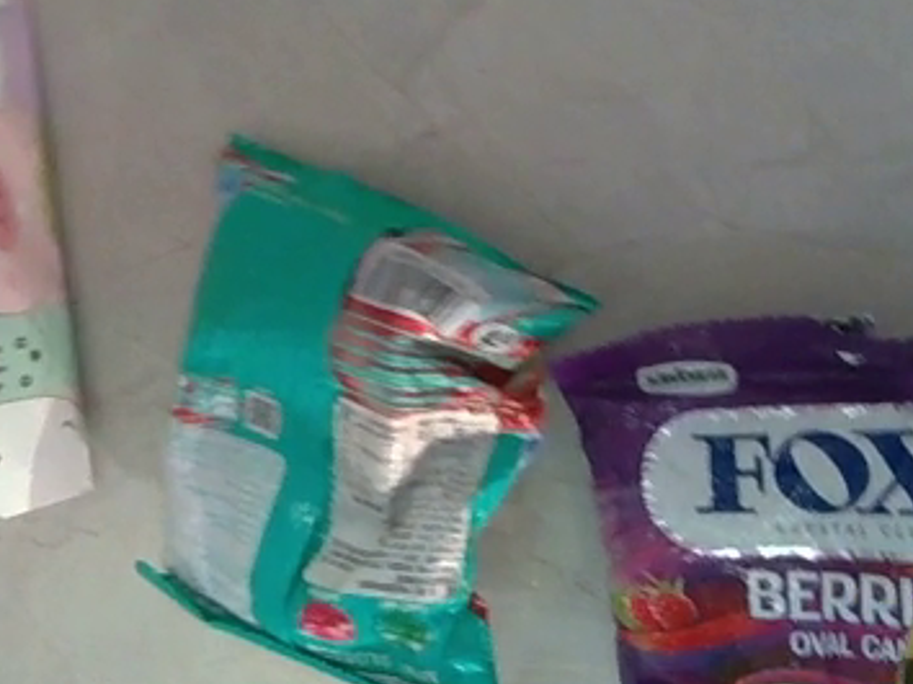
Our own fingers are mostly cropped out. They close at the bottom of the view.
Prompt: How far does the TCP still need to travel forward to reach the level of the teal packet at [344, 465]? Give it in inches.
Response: 6.1 in.

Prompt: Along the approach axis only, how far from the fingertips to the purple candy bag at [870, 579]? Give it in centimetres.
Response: 10.8 cm.

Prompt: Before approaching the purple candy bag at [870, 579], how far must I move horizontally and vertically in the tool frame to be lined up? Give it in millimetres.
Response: Right: 107 mm / down: 92 mm.

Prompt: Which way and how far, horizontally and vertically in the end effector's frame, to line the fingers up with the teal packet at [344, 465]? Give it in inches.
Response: Left: 0.6 in / down: 3.7 in.

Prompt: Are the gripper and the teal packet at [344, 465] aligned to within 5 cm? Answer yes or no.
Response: No.

